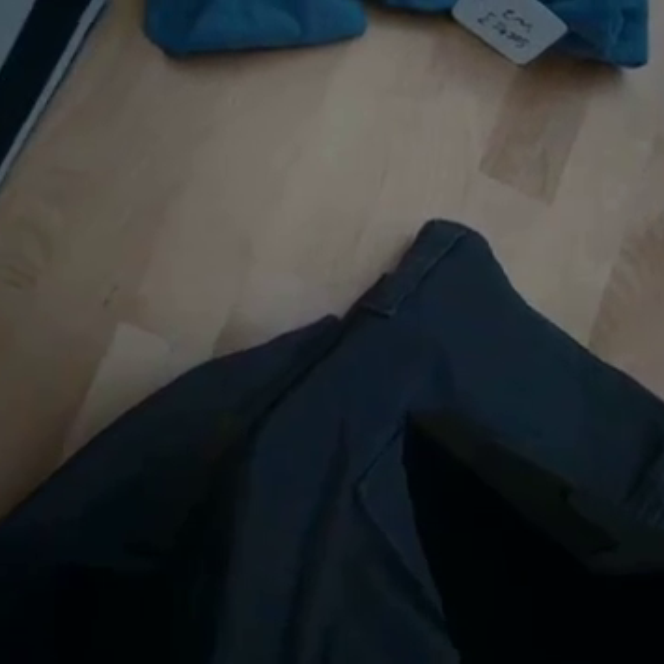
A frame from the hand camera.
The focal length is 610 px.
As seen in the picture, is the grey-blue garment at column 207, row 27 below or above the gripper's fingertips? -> In the picture, the grey-blue garment at column 207, row 27 is above the gripper's fingertips.
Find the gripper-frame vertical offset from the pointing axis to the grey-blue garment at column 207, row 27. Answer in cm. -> Move the gripper 9.4 cm up.
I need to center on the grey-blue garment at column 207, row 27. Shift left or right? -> Left.
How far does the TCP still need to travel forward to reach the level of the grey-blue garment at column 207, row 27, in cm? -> 21.2 cm in the pointing direction.
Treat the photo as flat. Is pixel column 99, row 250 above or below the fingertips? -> In the photo, pixel column 99, row 250 is above the fingertips.
